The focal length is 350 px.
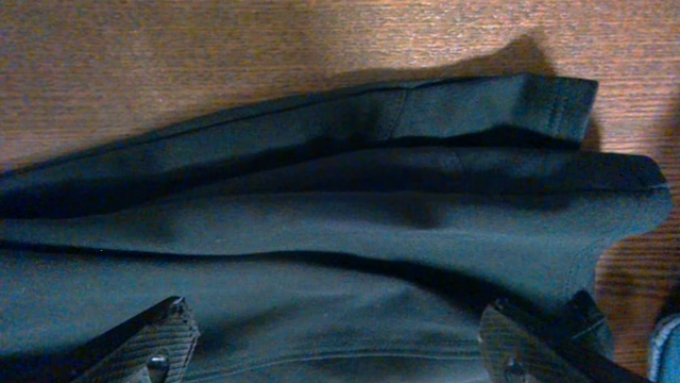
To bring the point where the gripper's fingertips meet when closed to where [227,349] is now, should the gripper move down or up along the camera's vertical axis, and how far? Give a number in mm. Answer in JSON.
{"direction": "down", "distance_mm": 35}

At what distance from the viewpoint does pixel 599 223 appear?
0.12 metres

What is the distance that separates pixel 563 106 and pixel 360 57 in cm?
7.6

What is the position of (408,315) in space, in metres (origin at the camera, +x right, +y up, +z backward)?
(0.030, -0.052, -0.144)

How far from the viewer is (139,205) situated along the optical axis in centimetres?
12.5

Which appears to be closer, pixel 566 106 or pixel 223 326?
pixel 566 106

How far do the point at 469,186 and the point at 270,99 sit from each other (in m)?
0.08

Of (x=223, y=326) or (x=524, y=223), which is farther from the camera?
(x=223, y=326)

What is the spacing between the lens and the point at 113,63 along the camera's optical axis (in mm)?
114

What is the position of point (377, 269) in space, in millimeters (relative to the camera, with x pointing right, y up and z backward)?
(16, -31, -135)

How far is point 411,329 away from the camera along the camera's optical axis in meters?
0.15

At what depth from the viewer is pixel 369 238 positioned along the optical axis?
12.7cm

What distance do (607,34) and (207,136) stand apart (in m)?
0.15

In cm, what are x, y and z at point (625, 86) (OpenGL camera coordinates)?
(10.9, 3.9, -12.9)

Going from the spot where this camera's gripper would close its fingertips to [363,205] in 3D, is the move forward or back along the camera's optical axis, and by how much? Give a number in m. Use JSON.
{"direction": "forward", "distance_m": 0.026}

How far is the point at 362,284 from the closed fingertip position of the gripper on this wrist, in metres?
0.04

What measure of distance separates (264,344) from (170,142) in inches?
3.65

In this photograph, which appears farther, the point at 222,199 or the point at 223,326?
the point at 223,326

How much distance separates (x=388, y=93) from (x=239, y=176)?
6.1cm

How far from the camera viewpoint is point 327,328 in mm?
147

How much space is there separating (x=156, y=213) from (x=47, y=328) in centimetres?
7.5

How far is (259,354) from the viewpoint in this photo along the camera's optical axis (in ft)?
0.50

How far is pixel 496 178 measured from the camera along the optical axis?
0.12 metres

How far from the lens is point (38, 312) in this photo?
13.4 cm

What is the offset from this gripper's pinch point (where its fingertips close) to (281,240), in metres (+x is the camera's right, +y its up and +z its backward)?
(-0.020, 0.017, -0.030)
